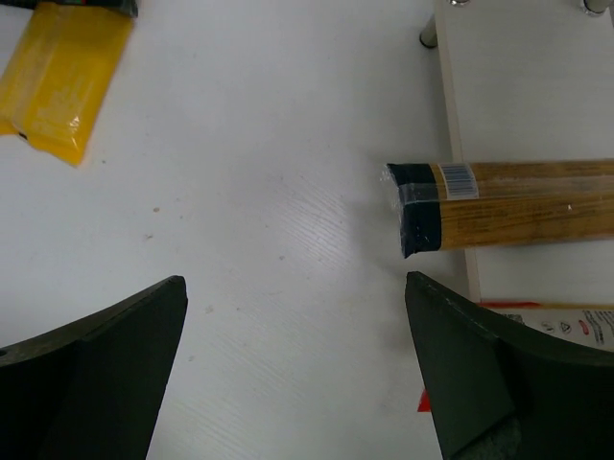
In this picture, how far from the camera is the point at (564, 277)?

341 millimeters.

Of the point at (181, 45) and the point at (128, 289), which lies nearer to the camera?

The point at (128, 289).

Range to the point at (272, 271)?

369 millimeters.

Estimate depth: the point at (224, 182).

379 millimeters.

